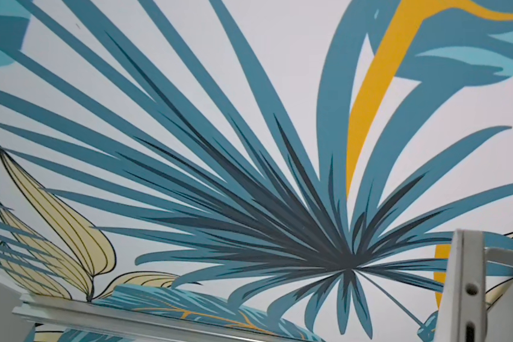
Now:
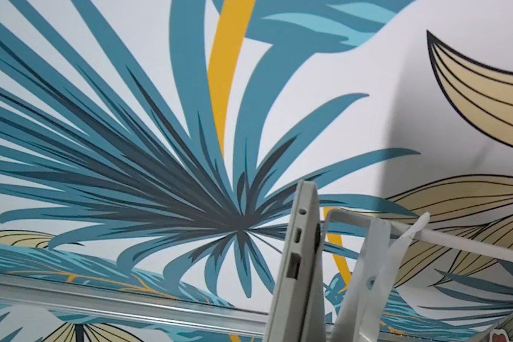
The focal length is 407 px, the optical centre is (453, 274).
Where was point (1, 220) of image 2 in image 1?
[136, 262]
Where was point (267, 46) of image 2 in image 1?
[414, 84]
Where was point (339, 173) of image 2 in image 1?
[461, 209]
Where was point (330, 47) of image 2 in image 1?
[481, 79]
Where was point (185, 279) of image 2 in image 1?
[286, 316]
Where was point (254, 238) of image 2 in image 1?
[360, 276]
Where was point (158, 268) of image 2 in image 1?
[263, 306]
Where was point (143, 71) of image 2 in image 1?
[288, 117]
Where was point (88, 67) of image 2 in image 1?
[239, 117]
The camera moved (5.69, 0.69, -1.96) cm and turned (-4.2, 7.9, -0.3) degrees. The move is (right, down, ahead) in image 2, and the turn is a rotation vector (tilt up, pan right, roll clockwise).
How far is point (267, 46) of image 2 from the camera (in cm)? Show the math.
Same point in image 1: (414, 84)
Lens distortion: small, but non-square pixels can throw off triangulation
Depth by eye ≈ 23.6 cm
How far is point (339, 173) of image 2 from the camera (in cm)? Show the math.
Same point in image 1: (461, 209)
Lens distortion: small, but non-square pixels can throw off triangulation
Depth by eye ≈ 33.5 cm
